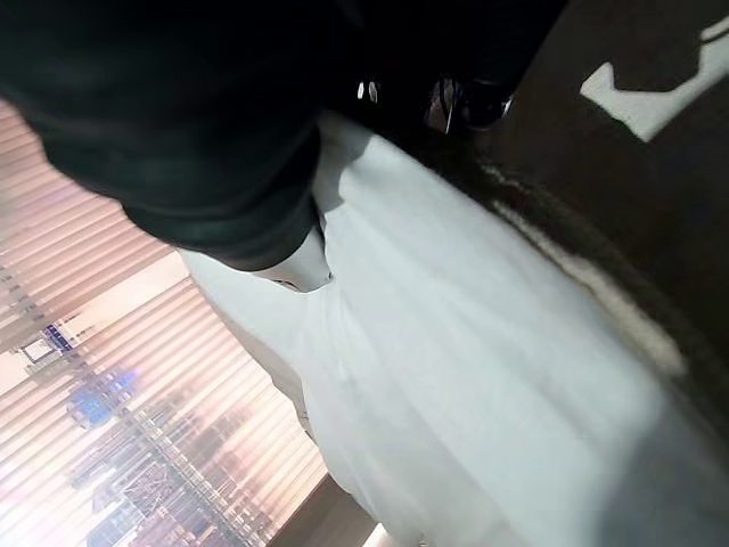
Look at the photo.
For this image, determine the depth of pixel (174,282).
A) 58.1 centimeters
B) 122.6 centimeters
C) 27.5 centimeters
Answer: B
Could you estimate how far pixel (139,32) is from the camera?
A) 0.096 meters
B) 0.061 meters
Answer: A
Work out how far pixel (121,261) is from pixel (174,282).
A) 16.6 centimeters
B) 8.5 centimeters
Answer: A
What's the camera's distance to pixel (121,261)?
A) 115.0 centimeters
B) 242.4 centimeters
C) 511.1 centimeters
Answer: A
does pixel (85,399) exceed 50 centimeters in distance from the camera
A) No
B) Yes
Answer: B
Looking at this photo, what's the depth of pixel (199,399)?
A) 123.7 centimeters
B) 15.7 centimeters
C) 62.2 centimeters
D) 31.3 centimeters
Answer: A
